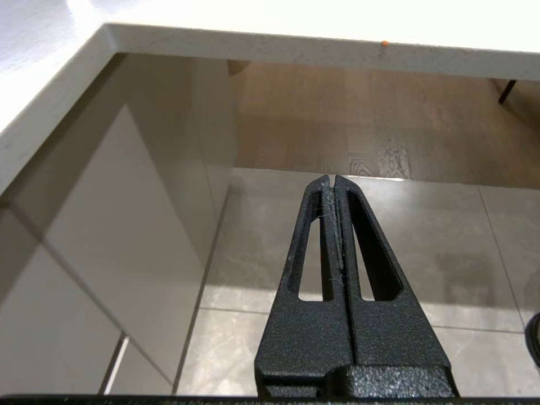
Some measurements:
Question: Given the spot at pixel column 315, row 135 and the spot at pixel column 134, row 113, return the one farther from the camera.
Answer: The spot at pixel column 315, row 135.

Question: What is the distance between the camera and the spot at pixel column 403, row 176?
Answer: About 1.52 metres.

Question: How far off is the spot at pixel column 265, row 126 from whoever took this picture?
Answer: About 1.76 metres.

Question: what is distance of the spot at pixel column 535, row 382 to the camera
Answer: About 0.94 metres.

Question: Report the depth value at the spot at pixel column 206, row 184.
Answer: About 1.05 metres.

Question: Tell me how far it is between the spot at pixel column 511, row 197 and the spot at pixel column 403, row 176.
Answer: About 0.44 metres.

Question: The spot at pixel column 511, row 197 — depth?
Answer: About 1.41 metres.

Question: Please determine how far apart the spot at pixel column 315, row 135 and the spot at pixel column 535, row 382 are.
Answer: About 1.22 metres.

